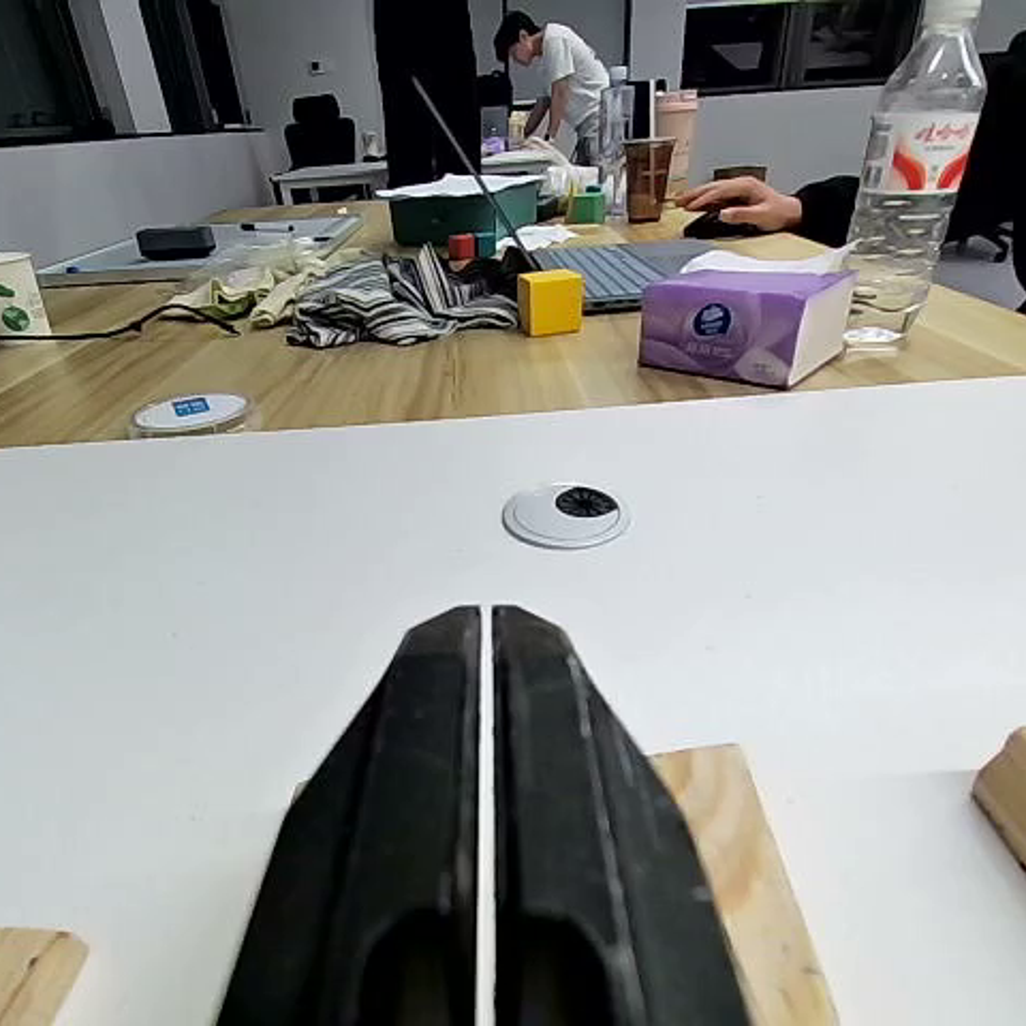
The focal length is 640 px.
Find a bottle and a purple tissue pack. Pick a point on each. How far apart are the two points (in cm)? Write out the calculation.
Bottle: at (926, 118), depth ≈ 42.0 cm
Purple tissue pack: at (740, 325), depth ≈ 43.5 cm
Difference in the image plane ≈ 17.6 cm
Depth difference = 43.5 - 42.0 = 1.5 cm
Total distance = sqrt(difference in the image plane^2 + depth difference^2) = sqrt(17.6^2 + 1.5^2) = 17.7 cm
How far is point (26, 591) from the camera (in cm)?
28.5
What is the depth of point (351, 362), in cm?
55.4
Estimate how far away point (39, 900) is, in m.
0.17
